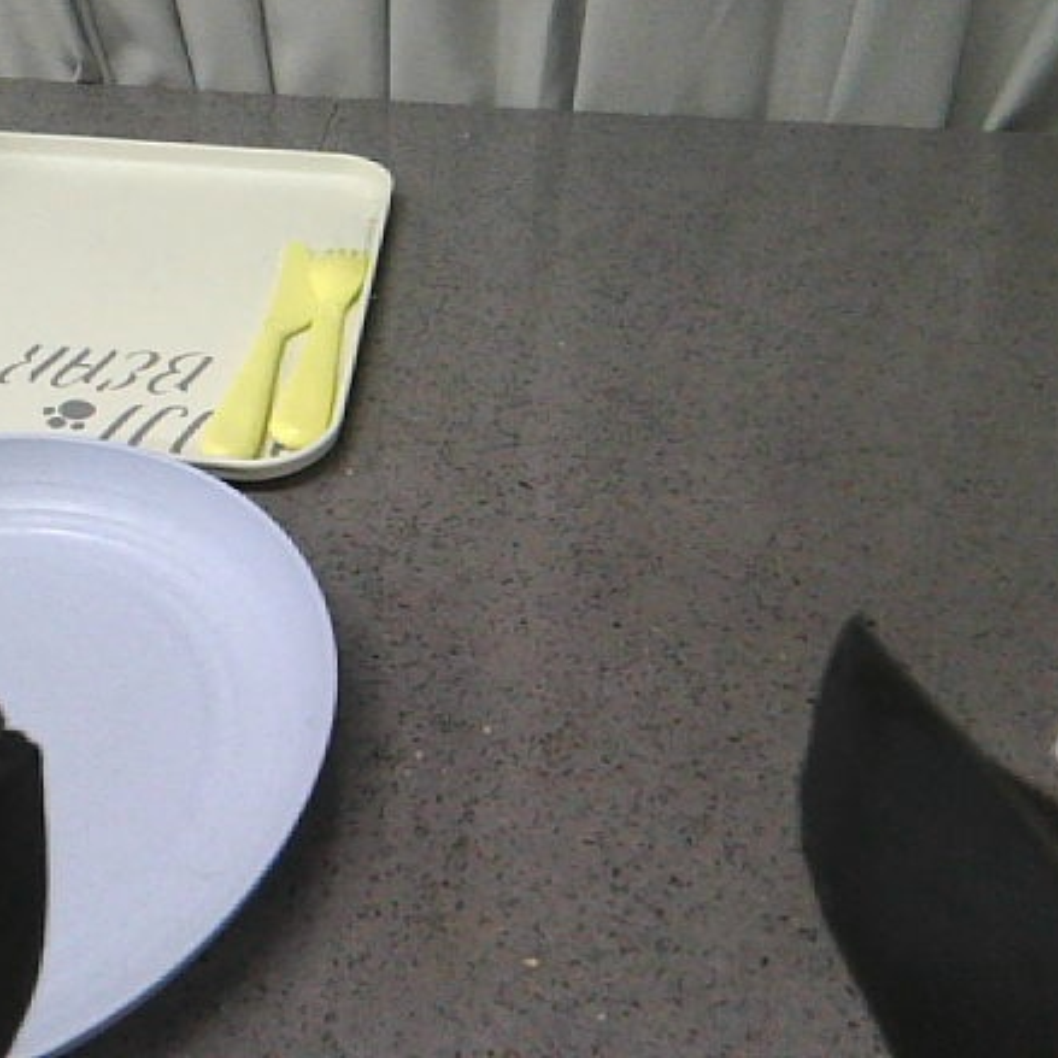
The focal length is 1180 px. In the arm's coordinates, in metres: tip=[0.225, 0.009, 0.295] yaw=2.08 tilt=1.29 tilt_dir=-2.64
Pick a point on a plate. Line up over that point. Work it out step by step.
Plate: pixel (90, 586)
Going straight down, the gripper lands: below the image
Error right in the image ≈ -0.105 m
Error up in the image ≈ 0.213 m
Image right, in the arm's axes = (cos(yaw), sin(yaw)) = (cos(2.08), sin(2.08)) = (-0.487, 0.873)
Image up, in the arm's axes = (-sin(yaw), cos(yaw)) = (-0.873, -0.487)
Move = error right * image right + error up * image up = -0.105 * (-0.487, 0.873) + 0.213 * (-0.873, -0.487) = (-0.135, -0.195) m
Target = tip + move = (0.225, 0.009) + (-0.135, -0.195) = (0.090, -0.186) m
Distance to move = sqrt((-0.135)^2 + (-0.195)^2) = 0.237 m
Lined up before moving (within 0.02 m)? 0.237 >= 0.02, so no
